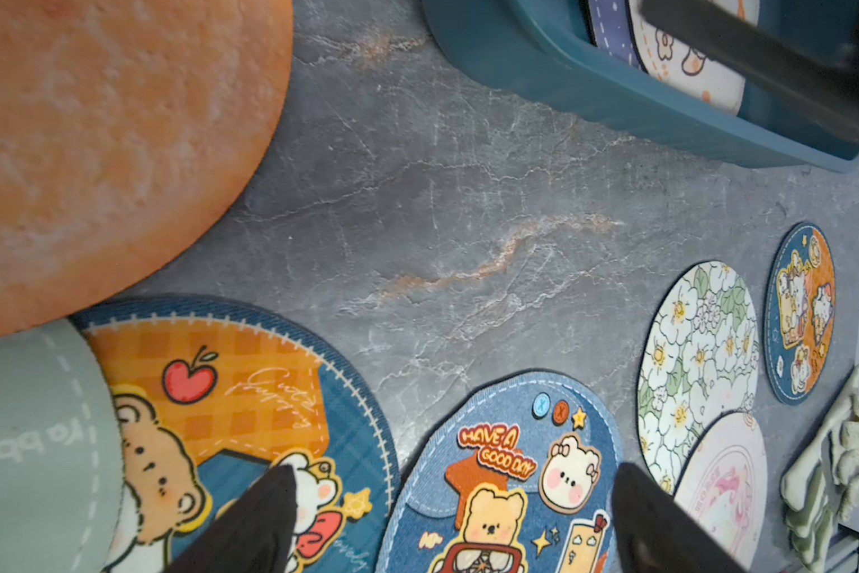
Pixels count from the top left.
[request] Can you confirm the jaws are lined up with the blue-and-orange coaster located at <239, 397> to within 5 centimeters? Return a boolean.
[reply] False
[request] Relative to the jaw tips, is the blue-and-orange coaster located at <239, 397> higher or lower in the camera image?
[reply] Higher
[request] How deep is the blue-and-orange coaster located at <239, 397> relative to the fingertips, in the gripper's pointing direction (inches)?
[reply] 1.9 inches
